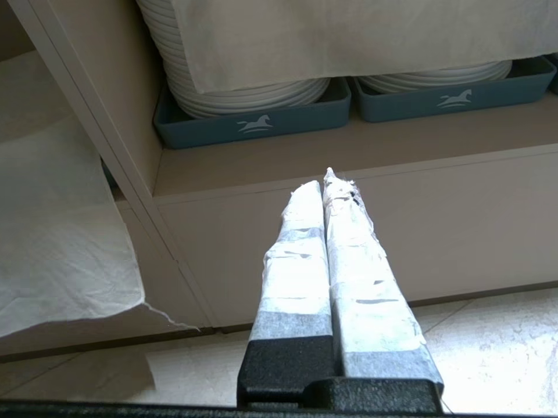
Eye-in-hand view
**Question:** Point (81, 333) closer than 300 mm to the lens? Answer yes or no.
**Answer:** No.

**Question:** Is point (276, 184) or point (503, 260) the nearer one?
**Answer:** Point (276, 184).

**Question:** If I'm looking through this camera, how far away is point (256, 133)?
**Answer:** 525 mm.

